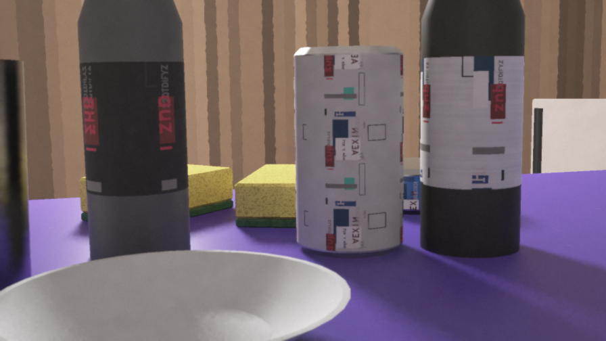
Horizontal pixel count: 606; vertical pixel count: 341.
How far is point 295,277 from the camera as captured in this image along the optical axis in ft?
1.053

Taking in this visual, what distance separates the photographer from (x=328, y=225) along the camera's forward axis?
1.375 ft

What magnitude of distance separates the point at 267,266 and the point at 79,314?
8.5 cm

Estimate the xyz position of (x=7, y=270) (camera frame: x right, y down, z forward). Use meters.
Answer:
(-0.133, 0.045, 0.327)

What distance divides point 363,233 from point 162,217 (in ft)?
0.380

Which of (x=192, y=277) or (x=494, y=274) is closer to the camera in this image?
(x=192, y=277)

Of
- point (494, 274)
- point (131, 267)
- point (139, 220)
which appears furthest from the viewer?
point (139, 220)

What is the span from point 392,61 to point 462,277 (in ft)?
0.417

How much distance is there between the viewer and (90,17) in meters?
0.401

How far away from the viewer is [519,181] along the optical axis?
0.426 meters

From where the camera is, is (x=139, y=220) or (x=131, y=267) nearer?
(x=131, y=267)

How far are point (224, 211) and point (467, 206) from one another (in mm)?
224

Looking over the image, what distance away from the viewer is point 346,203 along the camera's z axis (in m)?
0.414

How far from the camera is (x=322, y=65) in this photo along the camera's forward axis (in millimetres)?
408

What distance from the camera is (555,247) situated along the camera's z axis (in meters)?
0.439

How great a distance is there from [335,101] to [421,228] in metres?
0.100

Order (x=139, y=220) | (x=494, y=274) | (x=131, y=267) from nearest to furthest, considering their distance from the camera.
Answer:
(x=131, y=267)
(x=494, y=274)
(x=139, y=220)

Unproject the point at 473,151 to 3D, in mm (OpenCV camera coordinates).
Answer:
(96, -11, 410)

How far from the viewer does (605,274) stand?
381 millimetres

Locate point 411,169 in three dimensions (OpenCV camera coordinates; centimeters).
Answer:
(8.2, -0.1, 54.5)

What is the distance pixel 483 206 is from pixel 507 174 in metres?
0.023

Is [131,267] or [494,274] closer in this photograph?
[131,267]

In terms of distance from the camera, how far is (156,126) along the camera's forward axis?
1.341ft
